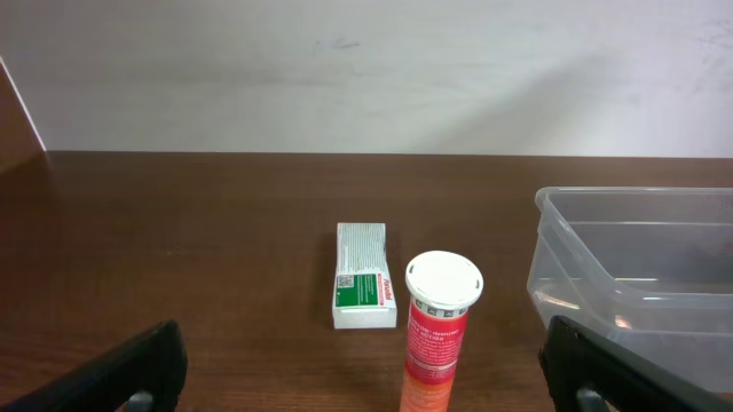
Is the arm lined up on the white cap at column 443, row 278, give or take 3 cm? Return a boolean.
False
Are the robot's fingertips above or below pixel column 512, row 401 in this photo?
Above
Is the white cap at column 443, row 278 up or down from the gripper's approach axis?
Down
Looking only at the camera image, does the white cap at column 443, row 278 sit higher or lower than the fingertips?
Higher
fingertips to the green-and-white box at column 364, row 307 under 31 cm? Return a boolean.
True
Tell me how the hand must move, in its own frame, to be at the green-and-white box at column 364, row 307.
Left: 0.1 cm / down: 12.9 cm / forward: 15.8 cm
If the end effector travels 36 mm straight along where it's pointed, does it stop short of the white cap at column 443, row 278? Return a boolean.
True
